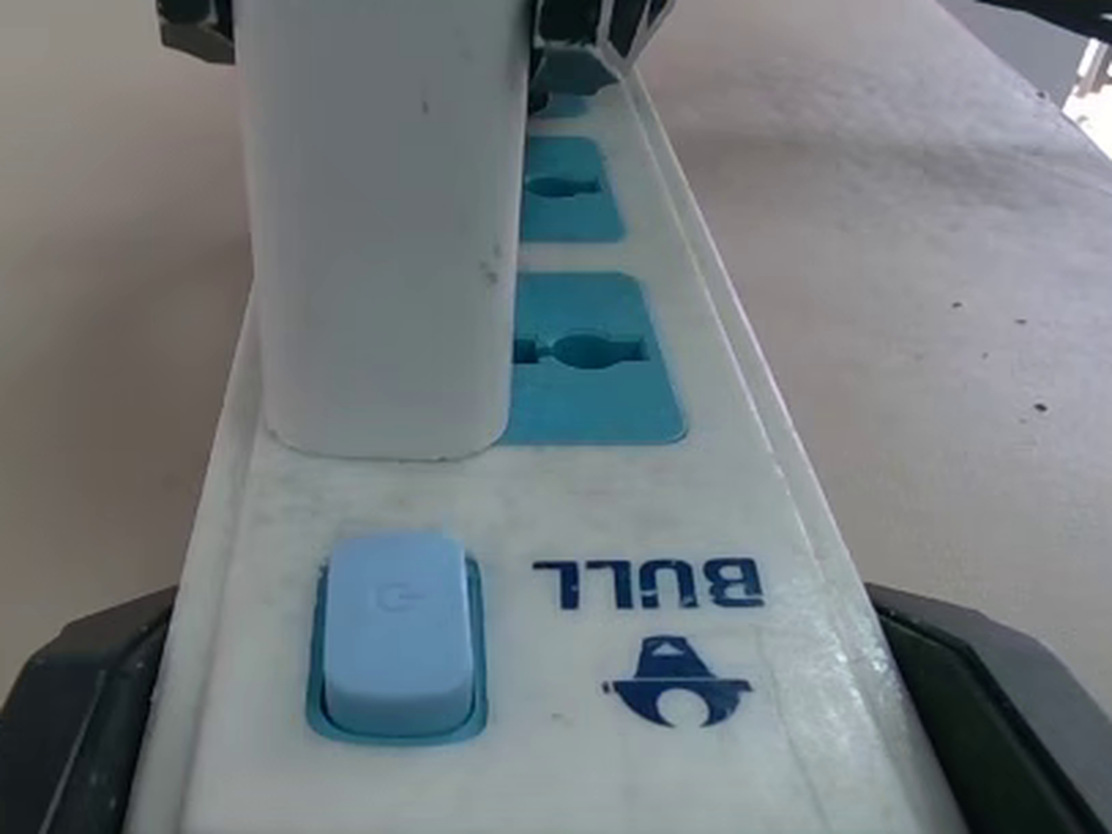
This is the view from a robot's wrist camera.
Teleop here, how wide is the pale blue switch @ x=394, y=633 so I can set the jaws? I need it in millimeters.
Approximately 12 millimeters.
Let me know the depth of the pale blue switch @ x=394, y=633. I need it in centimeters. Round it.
I'd say 8 centimeters.
